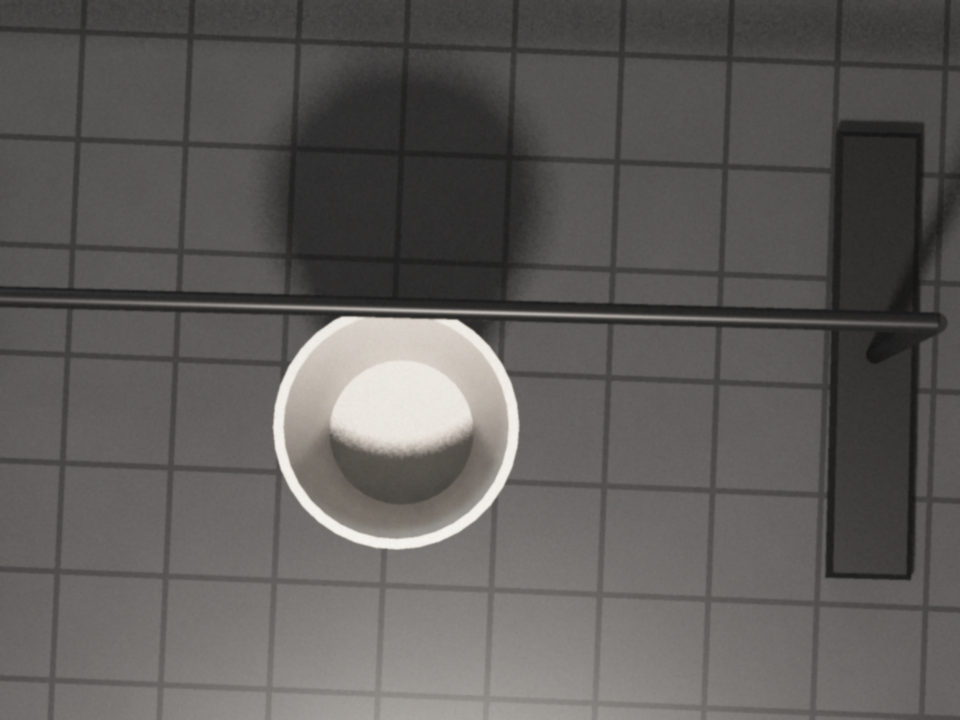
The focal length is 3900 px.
Input: Camera-to-cup seen at column 396, row 429 range? Report lengths in m.
Output: 1.29 meters
Input: Could you estimate how far the surface at column 145, row 174 is from the camera? Report lengths in m.
Output: 1.41 meters
Input: Is the surface at column 458, row 470 less than 2.3 meters away from where the picture was taken? Write 1 for yes and 0 for no.
Output: 1
Input: please estimate depth for the surface at column 461, row 504
Report lengths in m.
Output: 1.24 meters
Input: Find the distance between the surface at column 508, row 302 and the camera. Report lengths in m.
Output: 1.20 meters
